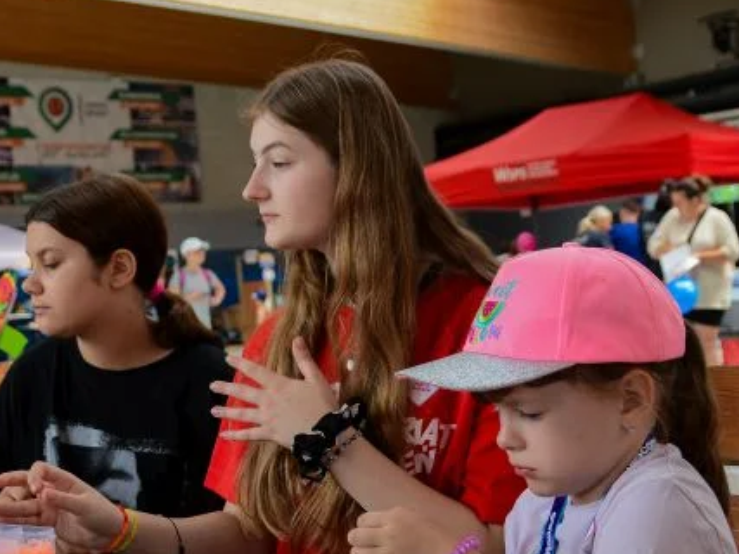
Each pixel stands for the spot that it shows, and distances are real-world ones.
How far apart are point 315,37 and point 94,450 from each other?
1066cm

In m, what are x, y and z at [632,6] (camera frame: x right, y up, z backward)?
(2.45, 2.55, -12.32)

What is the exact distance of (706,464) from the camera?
1.22m

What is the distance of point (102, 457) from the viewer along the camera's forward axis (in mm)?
1839

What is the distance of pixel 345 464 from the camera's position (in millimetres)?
1298

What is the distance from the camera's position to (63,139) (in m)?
11.7

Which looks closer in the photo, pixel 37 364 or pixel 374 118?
pixel 374 118

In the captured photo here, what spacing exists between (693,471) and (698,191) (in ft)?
26.2

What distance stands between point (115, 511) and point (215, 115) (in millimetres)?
11620

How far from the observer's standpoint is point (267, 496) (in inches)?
56.8

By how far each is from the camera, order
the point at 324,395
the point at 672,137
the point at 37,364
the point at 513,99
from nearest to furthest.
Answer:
1. the point at 324,395
2. the point at 37,364
3. the point at 672,137
4. the point at 513,99

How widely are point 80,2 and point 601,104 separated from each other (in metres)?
4.88

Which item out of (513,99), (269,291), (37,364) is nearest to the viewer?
(37,364)

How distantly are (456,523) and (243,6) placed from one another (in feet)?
23.3

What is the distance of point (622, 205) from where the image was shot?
45.6 ft

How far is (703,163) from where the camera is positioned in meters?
7.56

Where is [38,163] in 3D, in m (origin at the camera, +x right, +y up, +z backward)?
(-3.19, 1.11, -11.51)

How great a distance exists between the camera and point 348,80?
149 centimetres

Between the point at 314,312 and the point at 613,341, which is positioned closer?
the point at 613,341

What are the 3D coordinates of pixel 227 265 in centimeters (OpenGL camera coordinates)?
(-150, 12, -1277)

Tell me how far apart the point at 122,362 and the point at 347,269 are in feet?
2.08

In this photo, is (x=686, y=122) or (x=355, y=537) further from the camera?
(x=686, y=122)

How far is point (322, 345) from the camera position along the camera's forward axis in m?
1.53
